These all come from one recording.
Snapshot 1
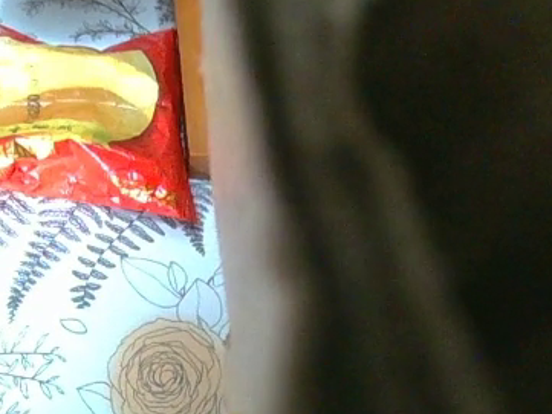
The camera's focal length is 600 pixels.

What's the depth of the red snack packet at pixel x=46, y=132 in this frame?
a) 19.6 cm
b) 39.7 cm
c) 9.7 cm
a
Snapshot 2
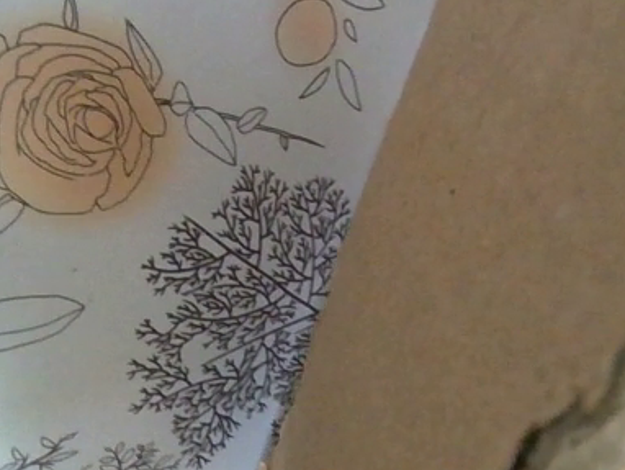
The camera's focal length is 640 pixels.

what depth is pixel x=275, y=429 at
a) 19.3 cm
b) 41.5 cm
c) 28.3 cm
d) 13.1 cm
d
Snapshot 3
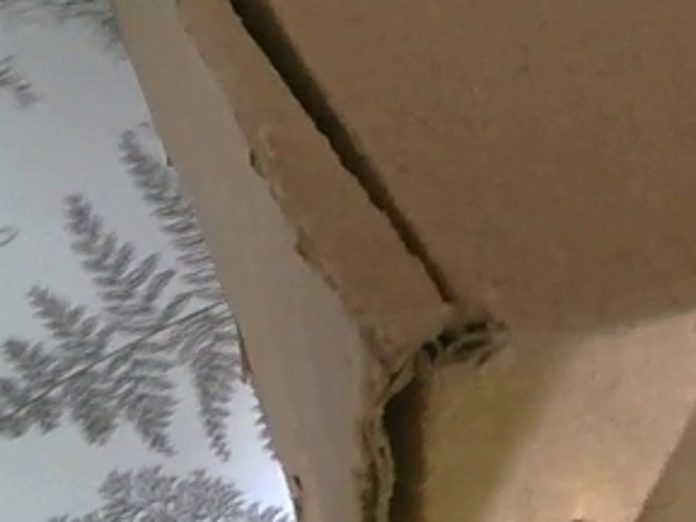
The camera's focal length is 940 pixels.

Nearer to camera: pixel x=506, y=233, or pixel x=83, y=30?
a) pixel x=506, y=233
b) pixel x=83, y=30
a
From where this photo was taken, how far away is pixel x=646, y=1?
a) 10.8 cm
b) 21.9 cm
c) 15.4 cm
a
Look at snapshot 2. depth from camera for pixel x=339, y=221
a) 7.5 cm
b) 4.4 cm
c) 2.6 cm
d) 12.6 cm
d
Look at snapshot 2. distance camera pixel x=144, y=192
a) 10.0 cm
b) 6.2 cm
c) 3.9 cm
a
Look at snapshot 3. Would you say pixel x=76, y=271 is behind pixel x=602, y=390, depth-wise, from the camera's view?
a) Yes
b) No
a
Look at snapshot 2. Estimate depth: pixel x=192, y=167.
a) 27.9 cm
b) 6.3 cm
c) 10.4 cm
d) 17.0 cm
c
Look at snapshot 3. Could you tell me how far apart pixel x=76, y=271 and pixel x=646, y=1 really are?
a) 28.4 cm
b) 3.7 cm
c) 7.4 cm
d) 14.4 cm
d
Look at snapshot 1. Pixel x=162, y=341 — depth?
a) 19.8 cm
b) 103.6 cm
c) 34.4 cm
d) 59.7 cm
a
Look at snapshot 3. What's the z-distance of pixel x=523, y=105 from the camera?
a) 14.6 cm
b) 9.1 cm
b
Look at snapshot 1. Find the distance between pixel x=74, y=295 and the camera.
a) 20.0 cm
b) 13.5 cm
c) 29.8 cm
a
